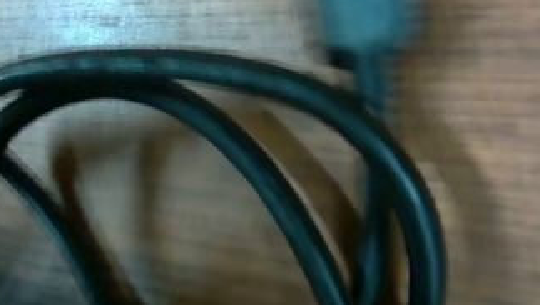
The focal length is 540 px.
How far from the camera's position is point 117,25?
11.6 centimetres

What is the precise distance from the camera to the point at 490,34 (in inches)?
3.80

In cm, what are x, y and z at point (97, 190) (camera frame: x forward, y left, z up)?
(11.7, 3.9, -0.8)

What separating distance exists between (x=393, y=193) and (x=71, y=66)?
0.067 metres

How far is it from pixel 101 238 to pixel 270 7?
61 millimetres

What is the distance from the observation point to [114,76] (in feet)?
0.347

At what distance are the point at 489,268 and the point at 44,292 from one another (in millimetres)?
94

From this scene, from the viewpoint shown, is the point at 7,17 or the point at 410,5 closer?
the point at 410,5

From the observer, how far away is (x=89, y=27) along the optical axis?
119 millimetres

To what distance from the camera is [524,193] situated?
0.094m

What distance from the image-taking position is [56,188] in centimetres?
12.1

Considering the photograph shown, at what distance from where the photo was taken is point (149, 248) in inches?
4.47

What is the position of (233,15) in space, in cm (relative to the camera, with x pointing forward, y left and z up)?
(10.9, 0.8, 2.7)

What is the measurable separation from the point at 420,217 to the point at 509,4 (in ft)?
0.121

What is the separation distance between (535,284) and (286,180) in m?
0.043

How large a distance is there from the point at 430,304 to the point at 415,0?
5.1 cm

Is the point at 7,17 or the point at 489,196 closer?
the point at 489,196

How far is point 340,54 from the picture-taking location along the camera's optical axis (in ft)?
0.323

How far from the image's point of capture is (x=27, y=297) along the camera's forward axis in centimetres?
12.3

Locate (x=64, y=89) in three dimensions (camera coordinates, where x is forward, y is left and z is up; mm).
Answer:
(109, 43, 13)

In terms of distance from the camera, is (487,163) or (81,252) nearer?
(487,163)
